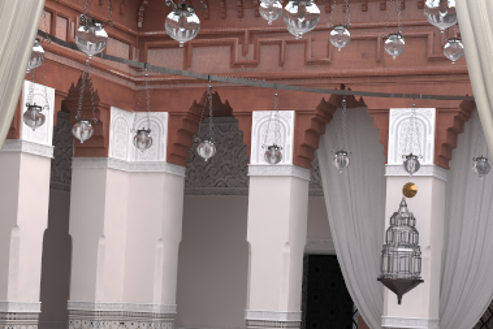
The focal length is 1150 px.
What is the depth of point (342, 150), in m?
5.09
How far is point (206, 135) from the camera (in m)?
4.88
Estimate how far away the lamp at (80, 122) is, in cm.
447.3
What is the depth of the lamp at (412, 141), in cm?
516.5
